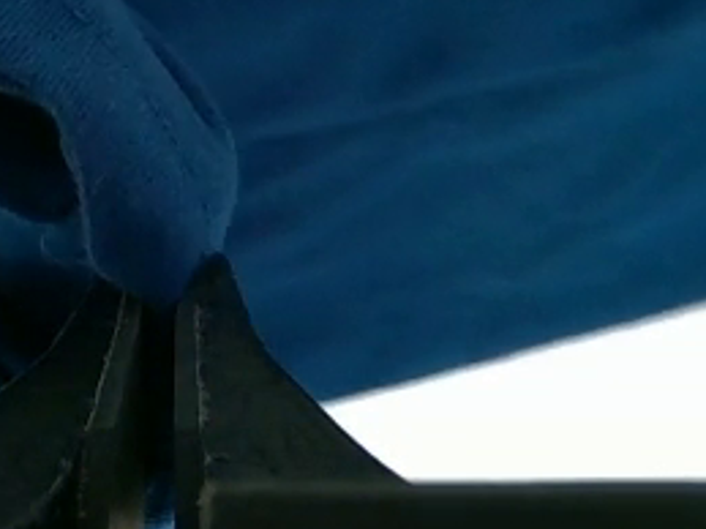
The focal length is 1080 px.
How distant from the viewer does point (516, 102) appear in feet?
0.885

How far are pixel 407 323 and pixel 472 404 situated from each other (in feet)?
0.133

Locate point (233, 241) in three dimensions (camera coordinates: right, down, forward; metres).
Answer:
(-0.029, -0.006, 0.260)

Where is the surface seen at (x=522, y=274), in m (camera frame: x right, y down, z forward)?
(0.045, 0.002, 0.303)

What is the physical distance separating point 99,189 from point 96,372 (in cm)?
3.1

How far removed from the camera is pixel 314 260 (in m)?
0.275

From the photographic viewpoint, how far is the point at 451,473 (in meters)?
0.335

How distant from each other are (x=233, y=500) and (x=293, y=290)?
0.243m

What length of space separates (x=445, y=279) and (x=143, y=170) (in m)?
0.174

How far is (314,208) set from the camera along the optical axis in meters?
0.265

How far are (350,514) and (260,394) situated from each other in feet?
0.205

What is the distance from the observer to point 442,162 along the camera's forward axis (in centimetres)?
27.3

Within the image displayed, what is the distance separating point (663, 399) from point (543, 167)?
0.341 feet

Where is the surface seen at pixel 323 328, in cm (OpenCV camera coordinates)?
(-0.9, 1.6, 28.7)

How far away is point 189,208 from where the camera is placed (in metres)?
0.136

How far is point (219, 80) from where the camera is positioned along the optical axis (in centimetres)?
23.2

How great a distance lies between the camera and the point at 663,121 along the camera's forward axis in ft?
0.960

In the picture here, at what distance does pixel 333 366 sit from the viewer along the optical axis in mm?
295
